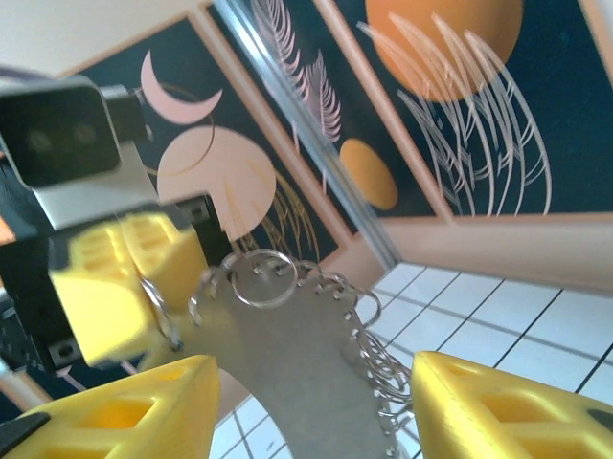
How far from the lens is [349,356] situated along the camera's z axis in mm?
144

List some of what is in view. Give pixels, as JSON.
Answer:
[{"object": "keyring", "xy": [264, 278]}]

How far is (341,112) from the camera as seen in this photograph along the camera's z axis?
30.02 inches

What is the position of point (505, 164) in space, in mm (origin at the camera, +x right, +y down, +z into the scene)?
(276, -95, 522)

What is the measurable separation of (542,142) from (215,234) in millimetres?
435

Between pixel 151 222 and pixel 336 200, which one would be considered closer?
pixel 151 222

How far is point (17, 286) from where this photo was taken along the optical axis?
162mm

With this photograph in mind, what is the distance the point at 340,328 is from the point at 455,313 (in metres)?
0.557

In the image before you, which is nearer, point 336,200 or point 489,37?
point 489,37

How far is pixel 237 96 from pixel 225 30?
142mm

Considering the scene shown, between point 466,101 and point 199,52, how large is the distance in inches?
22.40

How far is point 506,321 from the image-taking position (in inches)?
21.74

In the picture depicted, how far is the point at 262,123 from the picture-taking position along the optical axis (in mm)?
853

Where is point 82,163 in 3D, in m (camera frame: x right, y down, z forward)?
(-0.101, -0.031, 0.170)

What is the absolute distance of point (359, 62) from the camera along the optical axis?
62.7cm

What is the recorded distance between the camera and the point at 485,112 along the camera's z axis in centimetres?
49.6

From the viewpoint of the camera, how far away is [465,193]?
621mm

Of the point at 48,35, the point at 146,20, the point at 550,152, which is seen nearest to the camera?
the point at 550,152
